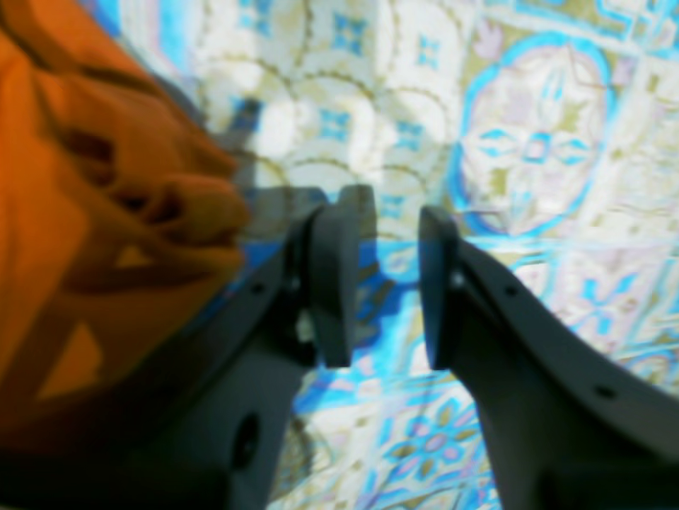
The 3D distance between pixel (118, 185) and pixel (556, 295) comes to 8.2 inches.
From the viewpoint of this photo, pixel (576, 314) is 8.7 inches away.
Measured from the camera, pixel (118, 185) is 4.2 inches away.
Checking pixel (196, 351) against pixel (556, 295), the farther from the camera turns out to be pixel (556, 295).
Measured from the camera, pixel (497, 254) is 7.1 inches away.
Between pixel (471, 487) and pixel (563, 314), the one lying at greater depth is pixel (471, 487).
